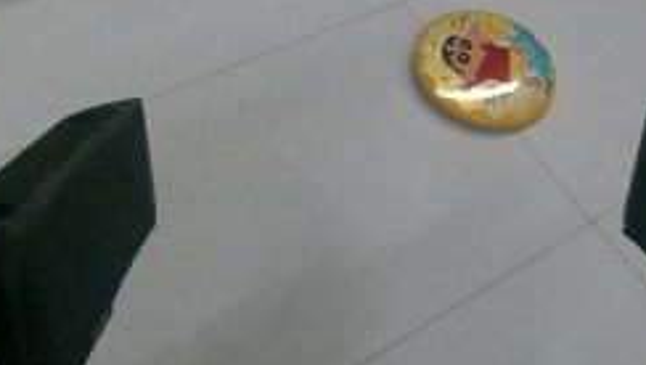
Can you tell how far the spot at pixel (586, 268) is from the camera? 14.1 centimetres
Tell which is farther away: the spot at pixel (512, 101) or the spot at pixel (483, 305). the spot at pixel (512, 101)
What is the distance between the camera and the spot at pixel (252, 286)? 13.6 centimetres
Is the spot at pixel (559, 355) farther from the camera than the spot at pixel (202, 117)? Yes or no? no
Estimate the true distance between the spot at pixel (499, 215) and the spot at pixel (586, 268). 2.5 centimetres
